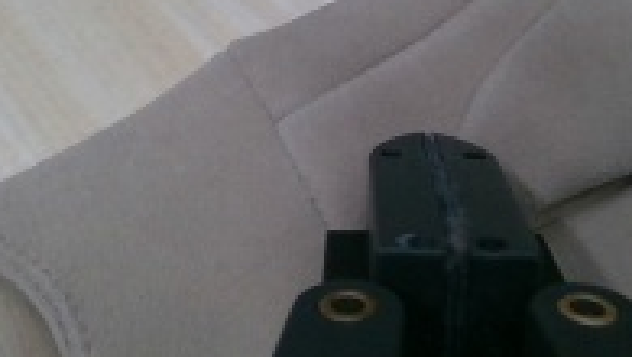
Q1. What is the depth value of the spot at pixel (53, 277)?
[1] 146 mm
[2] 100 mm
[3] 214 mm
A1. [2] 100 mm

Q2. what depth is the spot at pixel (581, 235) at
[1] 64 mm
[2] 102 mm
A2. [2] 102 mm

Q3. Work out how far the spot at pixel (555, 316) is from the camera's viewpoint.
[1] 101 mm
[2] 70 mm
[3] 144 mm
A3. [2] 70 mm

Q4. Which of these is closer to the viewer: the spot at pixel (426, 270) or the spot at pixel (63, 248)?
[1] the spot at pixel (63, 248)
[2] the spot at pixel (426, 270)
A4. [2] the spot at pixel (426, 270)

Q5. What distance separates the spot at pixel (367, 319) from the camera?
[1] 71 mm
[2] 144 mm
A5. [1] 71 mm

